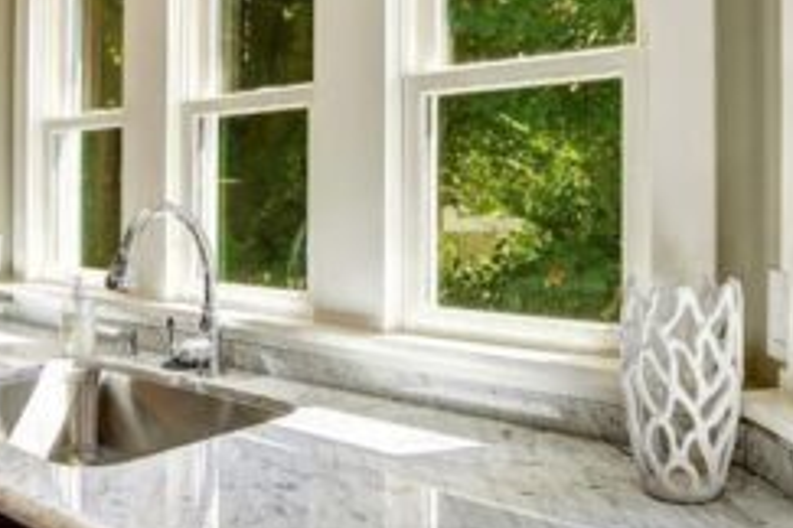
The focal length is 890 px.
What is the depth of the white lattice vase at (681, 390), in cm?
115.2
